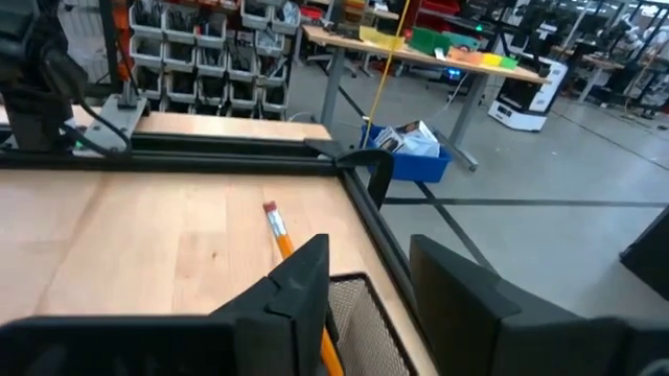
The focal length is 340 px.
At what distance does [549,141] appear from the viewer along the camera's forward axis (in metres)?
3.684

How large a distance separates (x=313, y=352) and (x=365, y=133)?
99.11 inches

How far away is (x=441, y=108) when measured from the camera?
371.1 cm

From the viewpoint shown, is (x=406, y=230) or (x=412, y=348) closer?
(x=412, y=348)

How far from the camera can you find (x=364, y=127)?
2771 mm

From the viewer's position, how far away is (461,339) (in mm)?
71

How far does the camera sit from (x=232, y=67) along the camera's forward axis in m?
1.896

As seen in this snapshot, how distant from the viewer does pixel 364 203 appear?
43.7 cm

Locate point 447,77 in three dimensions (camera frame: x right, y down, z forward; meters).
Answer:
(1.484, -1.493, 4.483)

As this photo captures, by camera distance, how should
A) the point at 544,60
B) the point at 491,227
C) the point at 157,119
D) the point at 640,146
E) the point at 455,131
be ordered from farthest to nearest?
the point at 640,146 → the point at 544,60 → the point at 455,131 → the point at 491,227 → the point at 157,119

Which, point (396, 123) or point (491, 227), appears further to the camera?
point (396, 123)

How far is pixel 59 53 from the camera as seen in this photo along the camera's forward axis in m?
0.346

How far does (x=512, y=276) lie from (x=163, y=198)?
5.852 feet

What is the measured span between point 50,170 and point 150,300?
9.17 inches

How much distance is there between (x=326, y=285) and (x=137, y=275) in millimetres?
269

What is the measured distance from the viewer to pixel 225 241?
348mm

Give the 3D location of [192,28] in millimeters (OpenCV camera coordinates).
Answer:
(-755, -849, 1767)
